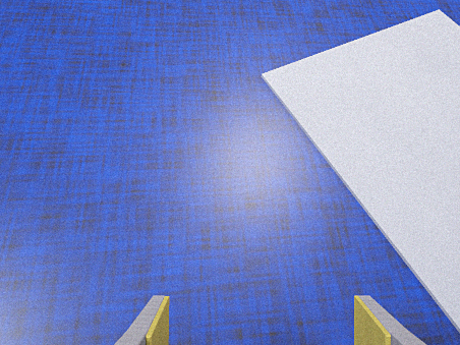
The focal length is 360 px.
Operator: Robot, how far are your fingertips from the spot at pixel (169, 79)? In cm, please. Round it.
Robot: 19 cm
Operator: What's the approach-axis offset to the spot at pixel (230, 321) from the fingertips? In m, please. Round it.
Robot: 0.06 m
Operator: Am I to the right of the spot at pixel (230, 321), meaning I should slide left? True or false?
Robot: true
